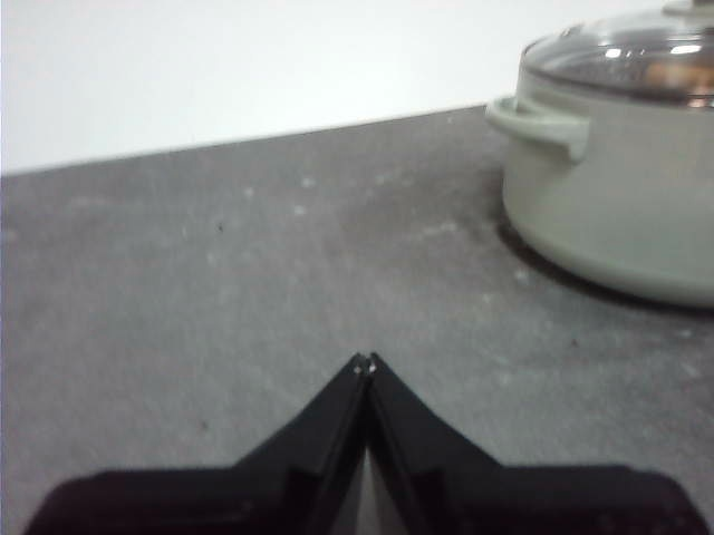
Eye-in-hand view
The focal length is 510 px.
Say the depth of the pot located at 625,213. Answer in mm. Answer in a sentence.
In camera coordinates, the pot located at 625,213 has a depth of 291 mm.
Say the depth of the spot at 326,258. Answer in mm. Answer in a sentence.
In camera coordinates, the spot at 326,258 has a depth of 415 mm.
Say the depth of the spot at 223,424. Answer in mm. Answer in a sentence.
In camera coordinates, the spot at 223,424 has a depth of 276 mm.
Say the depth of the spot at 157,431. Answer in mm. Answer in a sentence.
In camera coordinates, the spot at 157,431 has a depth of 275 mm.
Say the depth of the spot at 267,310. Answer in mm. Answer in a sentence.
In camera coordinates, the spot at 267,310 has a depth of 360 mm.
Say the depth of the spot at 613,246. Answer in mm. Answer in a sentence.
In camera coordinates, the spot at 613,246 has a depth of 306 mm.
